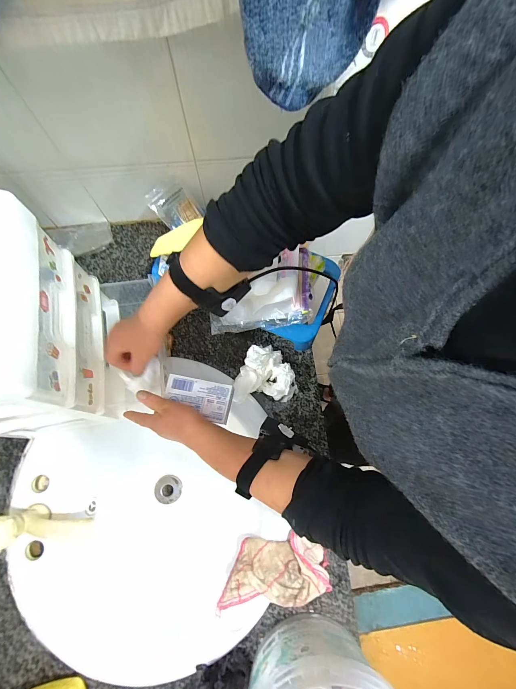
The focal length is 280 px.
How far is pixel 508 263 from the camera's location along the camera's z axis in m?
0.133

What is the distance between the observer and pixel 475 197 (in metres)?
0.148

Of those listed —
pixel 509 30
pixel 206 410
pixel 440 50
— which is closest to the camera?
pixel 509 30

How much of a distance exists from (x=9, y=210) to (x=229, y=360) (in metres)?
0.345

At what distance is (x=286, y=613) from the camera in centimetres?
38.8

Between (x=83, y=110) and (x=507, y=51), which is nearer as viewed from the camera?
(x=507, y=51)

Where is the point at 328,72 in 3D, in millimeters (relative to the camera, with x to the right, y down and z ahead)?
(63, -229, 270)

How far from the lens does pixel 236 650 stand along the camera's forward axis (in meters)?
0.370

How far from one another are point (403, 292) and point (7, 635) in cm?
71.1

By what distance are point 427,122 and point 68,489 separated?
0.638 meters

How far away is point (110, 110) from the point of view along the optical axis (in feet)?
1.516

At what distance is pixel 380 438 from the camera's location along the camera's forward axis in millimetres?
232

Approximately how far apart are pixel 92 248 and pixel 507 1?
0.628m

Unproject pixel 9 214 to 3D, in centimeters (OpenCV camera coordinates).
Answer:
(-28.9, -14.4, 36.5)

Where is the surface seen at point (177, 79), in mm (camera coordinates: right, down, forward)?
(-107, -357, 444)

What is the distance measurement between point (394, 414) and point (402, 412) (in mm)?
11

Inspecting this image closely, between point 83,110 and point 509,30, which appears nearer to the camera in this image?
point 509,30

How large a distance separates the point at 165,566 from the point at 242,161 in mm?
748

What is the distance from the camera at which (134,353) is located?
423mm

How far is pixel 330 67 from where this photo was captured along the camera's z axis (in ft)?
0.880

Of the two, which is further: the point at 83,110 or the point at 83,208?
the point at 83,208

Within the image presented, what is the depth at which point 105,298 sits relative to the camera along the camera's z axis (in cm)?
56.4

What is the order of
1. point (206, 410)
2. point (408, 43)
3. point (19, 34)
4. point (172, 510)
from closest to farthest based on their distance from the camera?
point (408, 43), point (19, 34), point (206, 410), point (172, 510)
